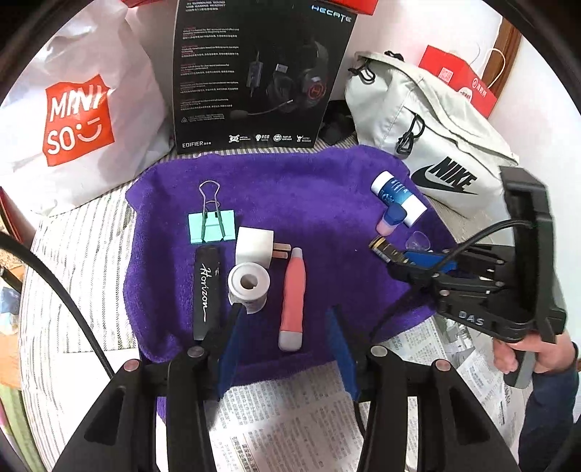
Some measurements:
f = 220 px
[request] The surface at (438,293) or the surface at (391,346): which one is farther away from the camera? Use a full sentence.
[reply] Between the surface at (391,346) and the surface at (438,293), the one that lies farther from the camera is the surface at (391,346).
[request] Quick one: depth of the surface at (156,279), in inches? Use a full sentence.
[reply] In camera coordinates, the surface at (156,279) has a depth of 5.8 inches.
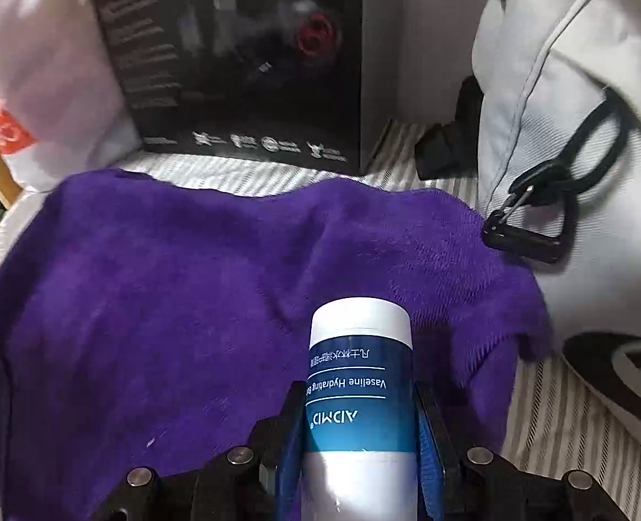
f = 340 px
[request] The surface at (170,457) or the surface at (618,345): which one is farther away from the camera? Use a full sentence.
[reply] Between the surface at (618,345) and the surface at (170,457), the one that lies farther from the camera is the surface at (170,457).
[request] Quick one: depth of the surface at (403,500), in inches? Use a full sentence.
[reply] In camera coordinates, the surface at (403,500) has a depth of 3.0 inches.
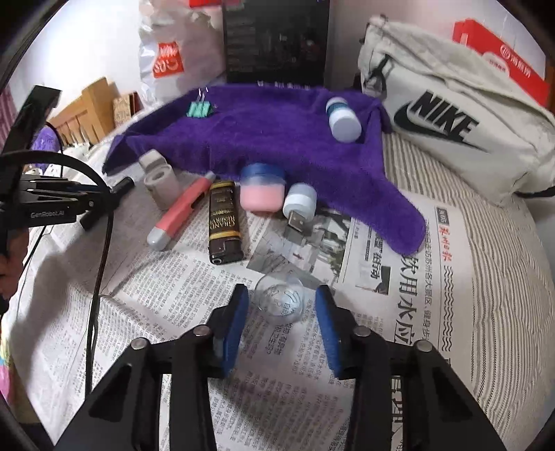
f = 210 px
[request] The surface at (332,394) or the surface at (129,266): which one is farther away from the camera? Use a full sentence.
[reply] Between the surface at (129,266) and the surface at (332,394), the one that lies farther from the camera is the surface at (129,266).
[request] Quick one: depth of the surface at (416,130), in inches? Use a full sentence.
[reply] In camera coordinates, the surface at (416,130) has a depth of 8.9 inches.
